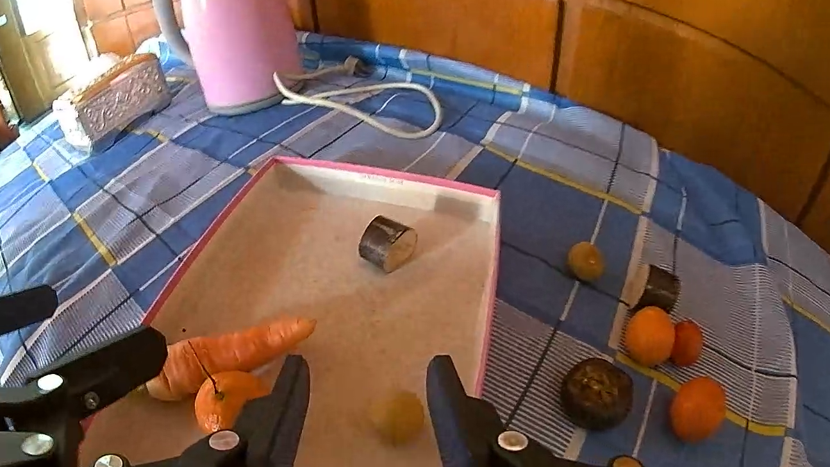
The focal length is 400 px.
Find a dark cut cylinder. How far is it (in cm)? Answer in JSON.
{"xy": [387, 243], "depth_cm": 24.5}
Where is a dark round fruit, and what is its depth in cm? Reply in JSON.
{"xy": [597, 394], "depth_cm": 17.5}
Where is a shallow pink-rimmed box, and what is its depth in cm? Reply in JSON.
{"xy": [488, 301], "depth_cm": 21.1}
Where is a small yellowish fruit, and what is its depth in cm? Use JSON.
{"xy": [397, 416], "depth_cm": 17.5}
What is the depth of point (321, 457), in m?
0.180
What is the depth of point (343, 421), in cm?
19.3
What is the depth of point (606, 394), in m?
0.173
